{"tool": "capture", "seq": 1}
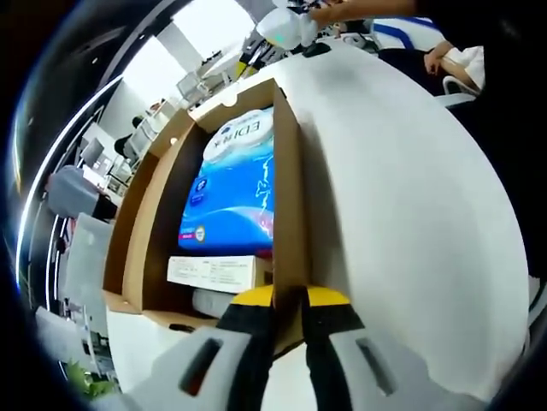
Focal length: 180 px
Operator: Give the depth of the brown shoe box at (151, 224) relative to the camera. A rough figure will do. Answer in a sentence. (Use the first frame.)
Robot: From the lens, the brown shoe box at (151, 224) is about 173 millimeters away.
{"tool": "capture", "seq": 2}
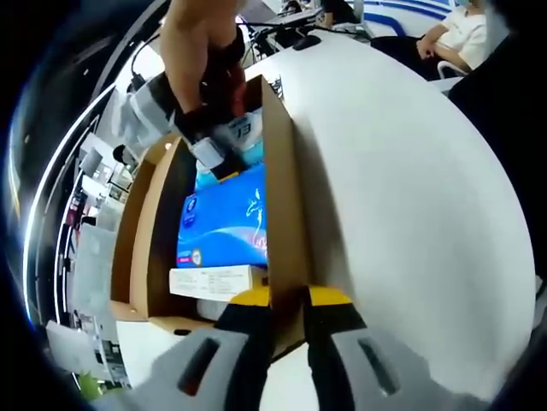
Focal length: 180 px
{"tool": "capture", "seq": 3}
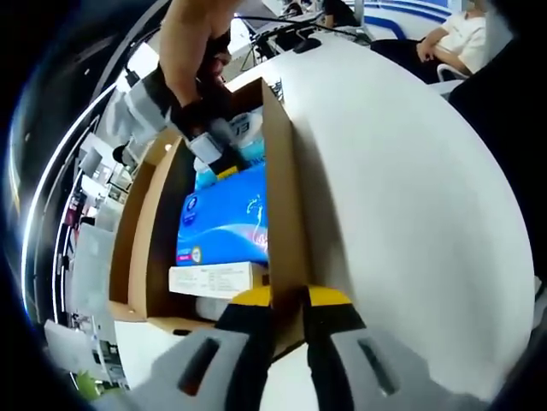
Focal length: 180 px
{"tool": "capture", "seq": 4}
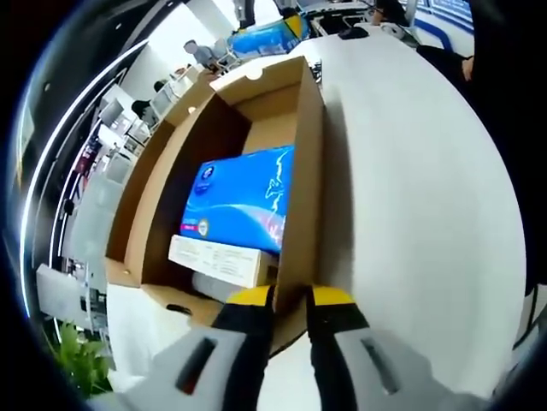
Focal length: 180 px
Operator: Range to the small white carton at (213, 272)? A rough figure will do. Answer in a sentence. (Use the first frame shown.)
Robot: The estimated depth of the small white carton at (213, 272) from the camera is 125 millimeters.
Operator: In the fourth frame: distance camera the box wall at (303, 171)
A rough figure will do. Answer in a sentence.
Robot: The scene depth at the box wall at (303, 171) is 124 millimeters.
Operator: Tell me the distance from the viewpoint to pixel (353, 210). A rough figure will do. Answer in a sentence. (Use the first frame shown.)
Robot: Pixel (353, 210) sits 175 millimeters from the camera.
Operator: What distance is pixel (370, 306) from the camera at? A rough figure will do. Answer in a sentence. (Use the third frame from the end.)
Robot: Along the camera's viewing axis, pixel (370, 306) is 126 millimeters out.
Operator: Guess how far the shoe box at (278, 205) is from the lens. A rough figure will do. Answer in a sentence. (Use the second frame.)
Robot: The shoe box at (278, 205) sits 120 millimeters from the camera.
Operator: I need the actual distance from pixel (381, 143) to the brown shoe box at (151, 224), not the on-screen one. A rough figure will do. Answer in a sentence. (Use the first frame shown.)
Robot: In the real scene, pixel (381, 143) and the brown shoe box at (151, 224) are separated by 299 millimeters, point to point.
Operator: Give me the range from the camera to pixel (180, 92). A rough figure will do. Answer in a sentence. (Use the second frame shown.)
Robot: The camera is separated from pixel (180, 92) by 110 millimeters.
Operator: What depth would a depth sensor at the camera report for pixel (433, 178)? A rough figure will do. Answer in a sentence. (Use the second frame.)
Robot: Along the camera's viewing axis, pixel (433, 178) is 136 millimeters out.
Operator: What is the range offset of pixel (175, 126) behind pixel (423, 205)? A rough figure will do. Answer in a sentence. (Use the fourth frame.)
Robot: The camera's distance to pixel (175, 126) is greater than its distance to pixel (423, 205) by 163 millimeters.
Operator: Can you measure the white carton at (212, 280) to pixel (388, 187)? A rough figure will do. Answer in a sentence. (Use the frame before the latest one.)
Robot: The direct distance between the white carton at (212, 280) and pixel (388, 187) works out to 181 millimeters.
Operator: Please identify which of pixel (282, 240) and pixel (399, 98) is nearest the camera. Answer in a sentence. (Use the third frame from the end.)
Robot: Pixel (282, 240) and pixel (399, 98) differ in depth, and the closer of them is pixel (282, 240).
